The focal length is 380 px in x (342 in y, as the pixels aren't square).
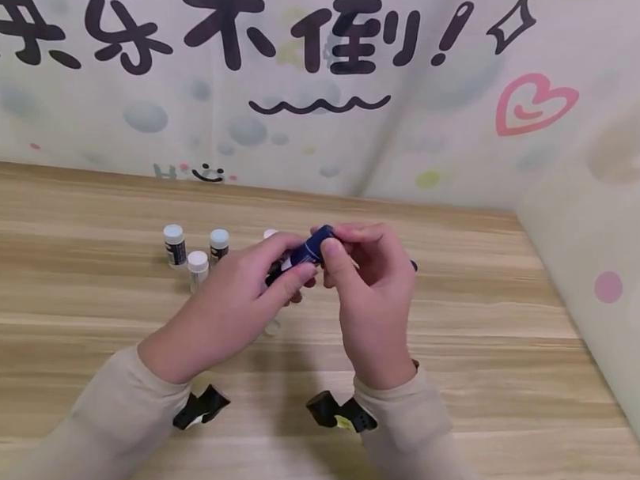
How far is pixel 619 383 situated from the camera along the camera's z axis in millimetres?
568

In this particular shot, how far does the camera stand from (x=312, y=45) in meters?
0.46

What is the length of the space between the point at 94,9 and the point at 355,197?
49.5 centimetres

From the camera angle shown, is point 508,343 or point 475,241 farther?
point 475,241

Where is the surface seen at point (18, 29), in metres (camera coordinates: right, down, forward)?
(-0.352, -0.272, 0.426)

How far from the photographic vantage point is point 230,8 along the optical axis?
0.42 metres

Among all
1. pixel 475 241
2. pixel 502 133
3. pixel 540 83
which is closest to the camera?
pixel 540 83

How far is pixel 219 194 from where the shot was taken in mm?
666

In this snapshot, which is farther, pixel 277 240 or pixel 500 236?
pixel 500 236

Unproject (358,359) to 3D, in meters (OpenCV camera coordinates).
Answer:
(0.032, 0.111, 0.323)

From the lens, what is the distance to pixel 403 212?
0.71 meters

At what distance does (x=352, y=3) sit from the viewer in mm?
416

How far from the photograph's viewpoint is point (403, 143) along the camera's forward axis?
0.62m

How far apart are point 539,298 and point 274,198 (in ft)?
1.66

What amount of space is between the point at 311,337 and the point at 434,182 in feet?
1.36

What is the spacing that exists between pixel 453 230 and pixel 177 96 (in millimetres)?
533

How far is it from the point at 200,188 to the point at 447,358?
50.5 centimetres

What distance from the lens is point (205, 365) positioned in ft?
0.97

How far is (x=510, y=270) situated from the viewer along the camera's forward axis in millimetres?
690

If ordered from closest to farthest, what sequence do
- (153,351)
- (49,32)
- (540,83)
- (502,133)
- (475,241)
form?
1. (153,351)
2. (49,32)
3. (540,83)
4. (502,133)
5. (475,241)

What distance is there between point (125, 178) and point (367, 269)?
1.690 ft

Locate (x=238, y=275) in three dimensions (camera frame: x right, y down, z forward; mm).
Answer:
(-65, 31, 300)

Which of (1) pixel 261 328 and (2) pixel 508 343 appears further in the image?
(2) pixel 508 343
